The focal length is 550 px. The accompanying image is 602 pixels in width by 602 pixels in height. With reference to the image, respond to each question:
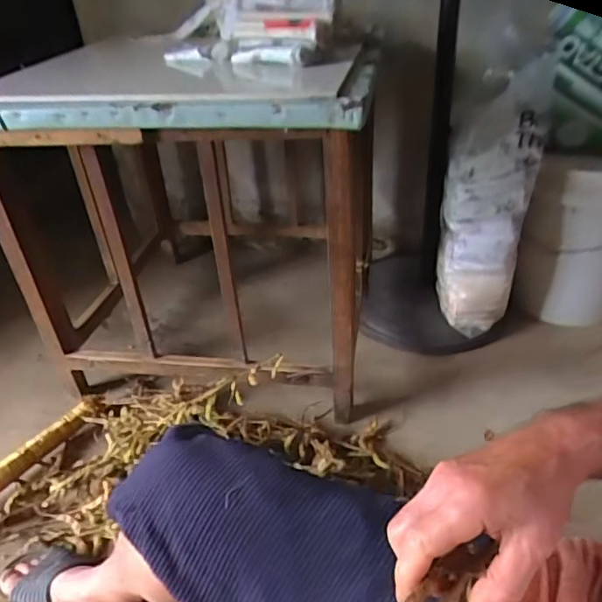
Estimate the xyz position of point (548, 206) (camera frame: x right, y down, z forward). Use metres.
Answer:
(0.528, -0.201, 1.173)

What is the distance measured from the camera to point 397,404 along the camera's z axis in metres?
1.148

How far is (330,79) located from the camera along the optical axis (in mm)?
952

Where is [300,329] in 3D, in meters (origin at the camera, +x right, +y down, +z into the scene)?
(-0.001, 0.070, 1.357)

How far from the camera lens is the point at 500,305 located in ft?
4.121

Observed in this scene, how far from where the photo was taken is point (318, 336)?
1348mm

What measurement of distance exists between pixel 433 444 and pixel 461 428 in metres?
0.074

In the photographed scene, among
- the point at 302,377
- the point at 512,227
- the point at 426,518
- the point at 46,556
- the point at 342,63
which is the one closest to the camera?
the point at 426,518

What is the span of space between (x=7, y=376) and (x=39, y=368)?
0.259 ft

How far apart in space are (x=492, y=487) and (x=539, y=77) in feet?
3.319

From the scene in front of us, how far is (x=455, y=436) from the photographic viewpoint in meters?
1.071

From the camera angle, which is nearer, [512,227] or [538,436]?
[538,436]

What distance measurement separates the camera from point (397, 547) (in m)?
0.358

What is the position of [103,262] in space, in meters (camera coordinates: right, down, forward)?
(-0.487, -0.096, 1.355)

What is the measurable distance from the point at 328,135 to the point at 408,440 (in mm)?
609

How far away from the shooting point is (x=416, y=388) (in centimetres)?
119.9

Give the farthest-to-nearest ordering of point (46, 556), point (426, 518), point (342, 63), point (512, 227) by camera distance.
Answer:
point (512, 227), point (342, 63), point (46, 556), point (426, 518)

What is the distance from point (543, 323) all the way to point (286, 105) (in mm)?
904

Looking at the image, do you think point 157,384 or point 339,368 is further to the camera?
point 157,384

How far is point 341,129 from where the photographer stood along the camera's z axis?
751mm

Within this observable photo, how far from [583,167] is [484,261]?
28.9 cm

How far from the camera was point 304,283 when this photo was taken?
1582mm
